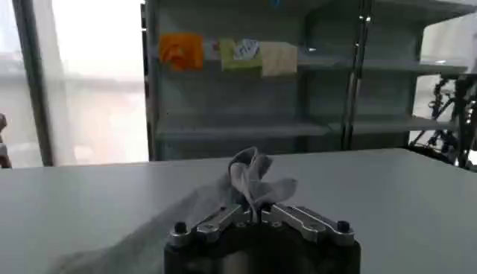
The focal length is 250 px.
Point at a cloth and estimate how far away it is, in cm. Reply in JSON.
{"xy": [181, 45], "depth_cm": 102.7}
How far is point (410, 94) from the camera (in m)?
1.891
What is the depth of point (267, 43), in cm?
114.7
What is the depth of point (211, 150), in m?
1.555
